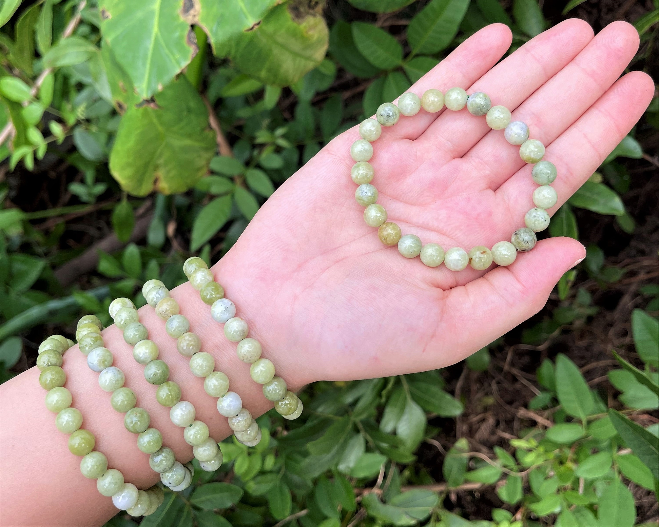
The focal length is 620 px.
how wide the beaded bracelet seen at (494,123) is? Tell me briefly.
6.6 cm
